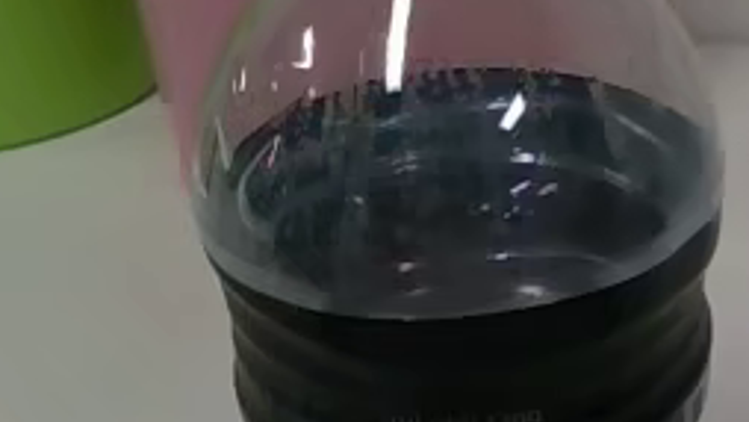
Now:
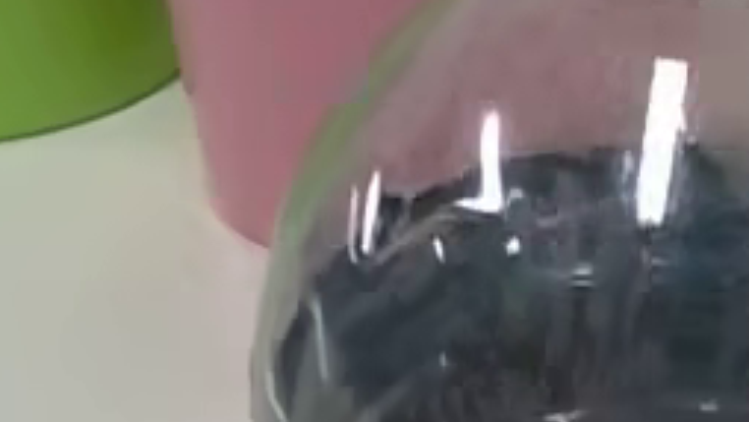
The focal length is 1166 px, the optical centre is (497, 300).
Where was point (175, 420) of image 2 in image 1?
[161, 350]
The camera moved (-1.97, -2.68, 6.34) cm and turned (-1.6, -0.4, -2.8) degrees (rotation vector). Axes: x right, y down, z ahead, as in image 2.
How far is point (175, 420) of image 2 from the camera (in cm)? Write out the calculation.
Match in image 1: (161, 350)
Lens distortion: small
With the camera's turn undone = (161, 350) rotated by (1.6, 0.4, 2.8) degrees = (169, 301)
Disparity in y = 301 - 420 = -119 px
Pixels from centre = 301 - 300 = 1 px
Depth = (focal length · move down - pixels from centre · move ahead) / disparity = (1166 · (-2.68) - 1 · 6.34) / (-119) = (-3124.88 - 6.34) / (-119) = -3131.22 / (-119) = 26.3 cm
